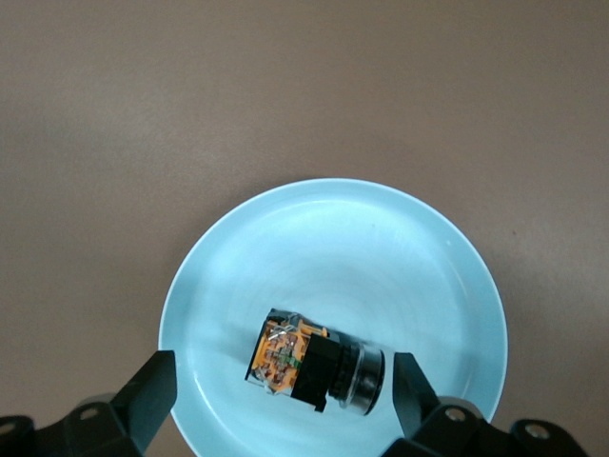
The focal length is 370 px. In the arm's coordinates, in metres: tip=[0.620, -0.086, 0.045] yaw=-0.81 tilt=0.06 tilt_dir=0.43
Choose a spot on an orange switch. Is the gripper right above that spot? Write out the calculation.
Orange switch: at (314, 365)
Going straight down, the gripper lands at: (286, 355)
Error right in the image ≈ 0.014 m
Error up in the image ≈ -0.005 m
Image right, in the arm's axes = (cos(yaw), sin(yaw)) = (cos(-0.81), sin(-0.81)) = (0.689, -0.724)
Image up, in the arm's axes = (-sin(yaw), cos(yaw)) = (0.724, 0.689)
Move = error right * image right + error up * image up = 0.014 * (0.689, -0.724) + (-0.005) * (0.724, 0.689) = (0.006, -0.014) m
New position = tip + move = (0.620, -0.086) + (0.006, -0.014) = (0.626, -0.100) m
Length of the move = sqrt(0.006^2 + (-0.014)^2) = 0.015 m
Lined up (within 0.02 m)? 0.015 < 0.02, so yes
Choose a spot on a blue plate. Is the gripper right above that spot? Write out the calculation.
Blue plate: at (334, 238)
Going straight down, the gripper lands at: (286, 355)
Error right in the image ≈ 0.028 m
Error up in the image ≈ 0.057 m
Image right, in the arm's axes = (cos(yaw), sin(yaw)) = (cos(-0.81), sin(-0.81)) = (0.689, -0.724)
Image up, in the arm's axes = (-sin(yaw), cos(yaw)) = (0.724, 0.689)
Move = error right * image right + error up * image up = 0.028 * (0.689, -0.724) + 0.057 * (0.724, 0.689) = (0.061, 0.019) m
New position = tip + move = (0.620, -0.086) + (0.061, 0.019) = (0.681, -0.067) m
Length of the move = sqrt(0.061^2 + 0.019^2) = 0.064 m
Lined up (within 0.02 m)? 0.064 >= 0.02, so no
